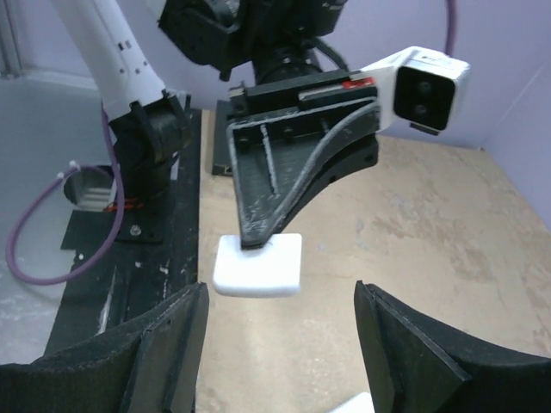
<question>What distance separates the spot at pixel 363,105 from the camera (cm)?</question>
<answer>Approx. 23.4 centimeters.</answer>
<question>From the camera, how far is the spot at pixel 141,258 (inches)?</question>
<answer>Approx. 18.6 inches.</answer>
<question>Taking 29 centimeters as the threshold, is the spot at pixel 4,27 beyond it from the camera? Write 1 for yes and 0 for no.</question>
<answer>1</answer>
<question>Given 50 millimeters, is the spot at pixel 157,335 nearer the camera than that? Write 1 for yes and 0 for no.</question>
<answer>0</answer>
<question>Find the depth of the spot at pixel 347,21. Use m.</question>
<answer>Approx. 0.689 meters.</answer>
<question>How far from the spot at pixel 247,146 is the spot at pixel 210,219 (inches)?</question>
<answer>Approx. 12.6 inches.</answer>
